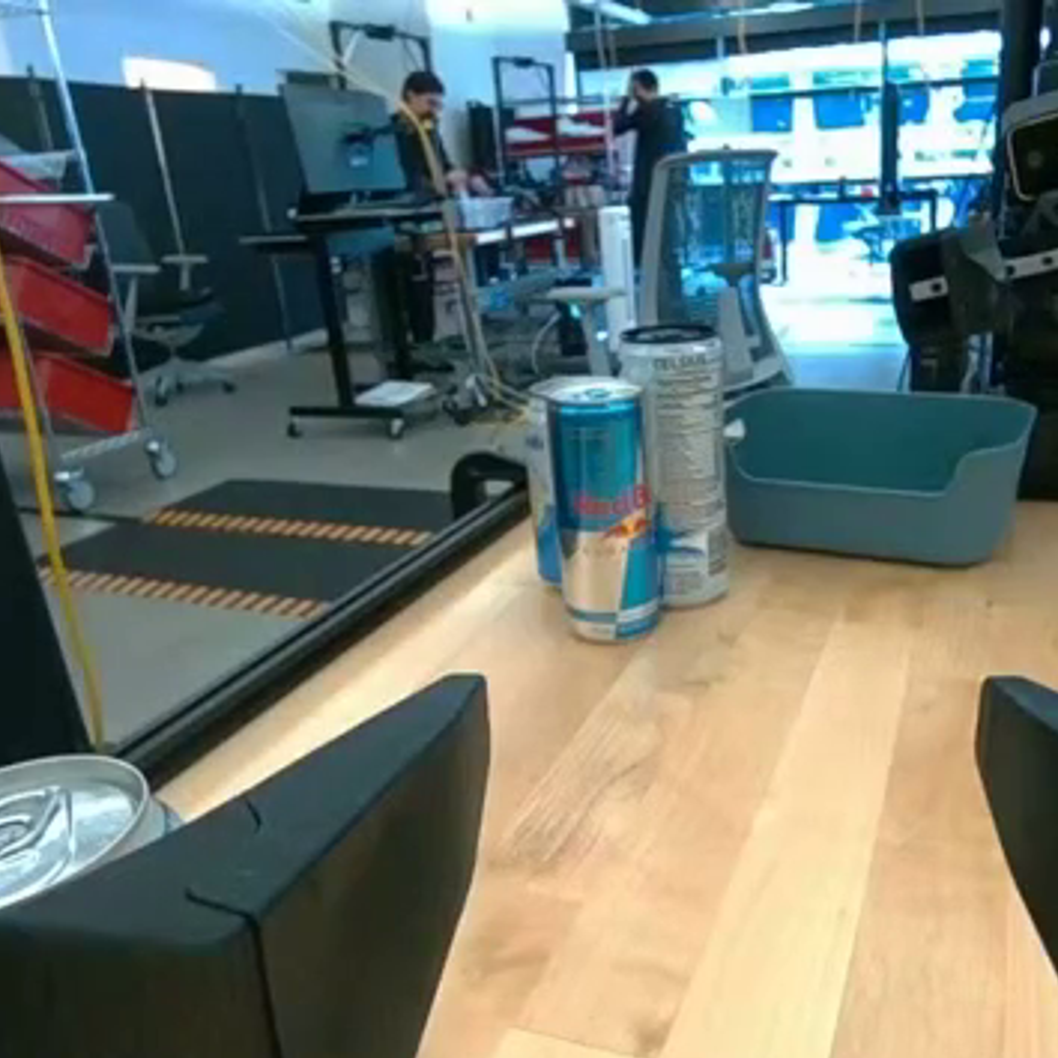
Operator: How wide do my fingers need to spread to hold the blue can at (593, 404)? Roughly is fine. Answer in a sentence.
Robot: It's about 56 mm across.
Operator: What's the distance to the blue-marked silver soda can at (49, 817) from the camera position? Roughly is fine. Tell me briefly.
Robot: Depth: 204 mm.
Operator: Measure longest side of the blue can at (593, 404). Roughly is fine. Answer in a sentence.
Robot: It's 150 mm long.
